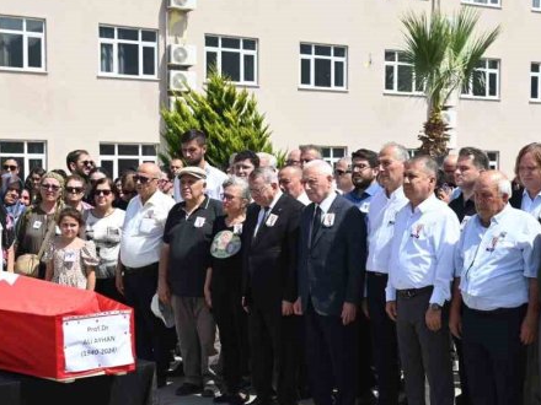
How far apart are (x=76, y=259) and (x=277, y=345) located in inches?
72.0

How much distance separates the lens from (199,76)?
91.7 ft

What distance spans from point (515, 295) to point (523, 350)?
39 centimetres

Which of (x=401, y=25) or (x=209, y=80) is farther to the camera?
(x=401, y=25)

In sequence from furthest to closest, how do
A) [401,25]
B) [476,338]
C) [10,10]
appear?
1. [401,25]
2. [10,10]
3. [476,338]

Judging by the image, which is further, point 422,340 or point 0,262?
point 0,262

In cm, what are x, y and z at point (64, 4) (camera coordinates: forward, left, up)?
(2589, 524, 508)

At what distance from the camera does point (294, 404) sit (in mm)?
7889

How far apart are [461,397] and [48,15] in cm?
2030

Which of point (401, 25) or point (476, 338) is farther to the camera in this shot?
point (401, 25)

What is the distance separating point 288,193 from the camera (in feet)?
26.8

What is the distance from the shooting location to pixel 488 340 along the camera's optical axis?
624cm

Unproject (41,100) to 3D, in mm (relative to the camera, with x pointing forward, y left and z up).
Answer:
(25646, 5776, 2596)

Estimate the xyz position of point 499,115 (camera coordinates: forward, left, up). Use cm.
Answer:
(3248, -763, 289)

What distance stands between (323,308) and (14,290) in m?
2.85

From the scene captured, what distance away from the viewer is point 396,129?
102 feet

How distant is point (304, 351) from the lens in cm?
811

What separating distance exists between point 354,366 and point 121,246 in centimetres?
261

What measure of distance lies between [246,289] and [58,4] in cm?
1935

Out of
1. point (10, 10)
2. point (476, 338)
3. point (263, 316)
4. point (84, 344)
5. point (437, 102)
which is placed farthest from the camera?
point (10, 10)

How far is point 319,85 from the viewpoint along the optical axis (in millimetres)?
29692

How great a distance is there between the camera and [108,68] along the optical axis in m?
26.8

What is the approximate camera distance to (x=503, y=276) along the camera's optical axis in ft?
20.3
